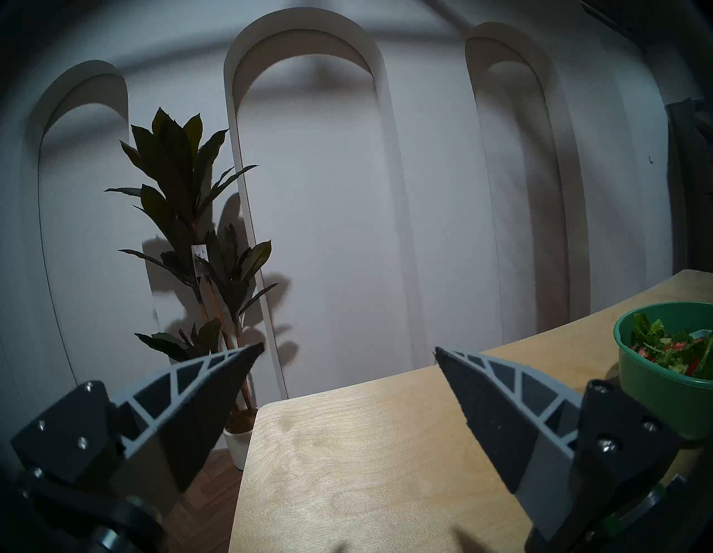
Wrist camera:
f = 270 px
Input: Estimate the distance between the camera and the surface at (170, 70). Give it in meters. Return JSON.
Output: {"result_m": 1.08}
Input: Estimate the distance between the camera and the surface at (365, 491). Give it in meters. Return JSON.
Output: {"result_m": 0.22}
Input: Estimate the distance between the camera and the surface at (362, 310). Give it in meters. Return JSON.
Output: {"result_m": 1.57}
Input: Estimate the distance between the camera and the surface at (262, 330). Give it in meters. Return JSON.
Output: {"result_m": 1.29}
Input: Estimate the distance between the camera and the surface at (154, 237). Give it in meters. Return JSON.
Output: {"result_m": 1.17}
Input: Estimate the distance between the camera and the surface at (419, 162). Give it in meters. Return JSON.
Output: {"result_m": 1.35}
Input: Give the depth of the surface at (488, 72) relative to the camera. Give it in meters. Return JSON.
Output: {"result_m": 1.57}
